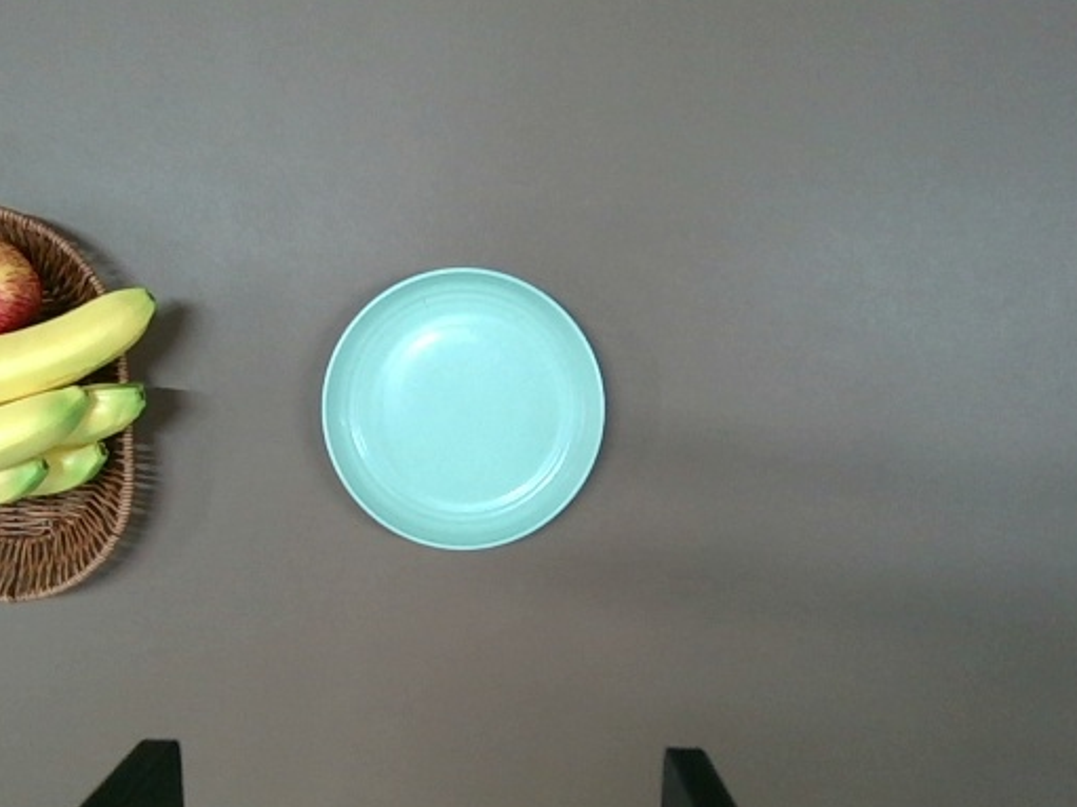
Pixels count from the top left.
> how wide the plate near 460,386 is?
20.1 centimetres
